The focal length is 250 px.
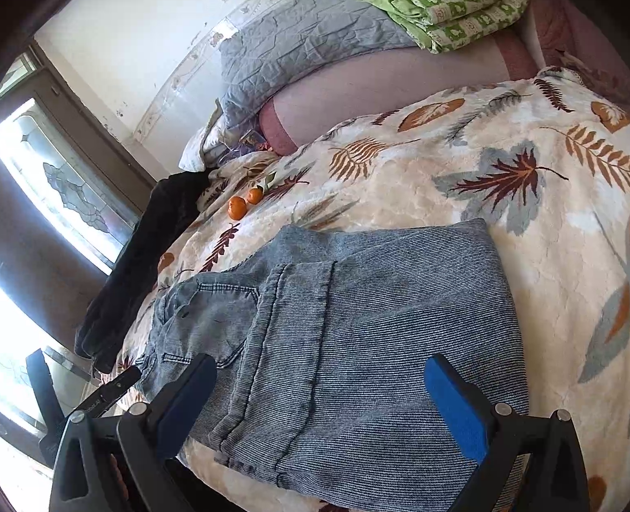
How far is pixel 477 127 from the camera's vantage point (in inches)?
10.29

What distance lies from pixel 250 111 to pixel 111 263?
3.159 ft

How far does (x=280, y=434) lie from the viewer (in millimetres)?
125

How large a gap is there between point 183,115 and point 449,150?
119.7 centimetres

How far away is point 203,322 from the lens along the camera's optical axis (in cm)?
24.5

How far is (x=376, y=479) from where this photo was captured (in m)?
0.082

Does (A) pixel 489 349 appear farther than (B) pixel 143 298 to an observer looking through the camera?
No

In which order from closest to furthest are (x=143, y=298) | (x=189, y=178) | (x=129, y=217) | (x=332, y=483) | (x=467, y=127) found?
(x=332, y=483) < (x=467, y=127) < (x=143, y=298) < (x=189, y=178) < (x=129, y=217)

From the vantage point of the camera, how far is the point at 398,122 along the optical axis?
1.343 ft

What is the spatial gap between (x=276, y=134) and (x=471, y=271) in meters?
0.686

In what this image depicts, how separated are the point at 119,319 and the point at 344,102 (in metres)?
0.796

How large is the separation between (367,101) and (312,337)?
1.911 feet

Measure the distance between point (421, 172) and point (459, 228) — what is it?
0.370 feet

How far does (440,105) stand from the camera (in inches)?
15.12

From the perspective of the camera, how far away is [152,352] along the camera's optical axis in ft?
0.912

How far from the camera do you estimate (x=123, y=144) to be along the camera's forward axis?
1.010m

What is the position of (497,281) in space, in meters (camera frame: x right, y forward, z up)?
(0.109, 0.121, -0.012)

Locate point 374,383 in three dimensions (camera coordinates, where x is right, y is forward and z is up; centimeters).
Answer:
(3.3, 12.6, -7.2)

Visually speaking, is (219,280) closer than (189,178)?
Yes

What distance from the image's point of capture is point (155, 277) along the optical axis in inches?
23.40

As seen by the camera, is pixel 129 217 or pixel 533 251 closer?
pixel 533 251

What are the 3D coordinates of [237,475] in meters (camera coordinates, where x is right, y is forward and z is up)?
(-0.065, 0.139, -0.177)

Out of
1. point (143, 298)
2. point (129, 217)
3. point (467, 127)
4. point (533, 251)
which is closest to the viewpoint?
point (533, 251)
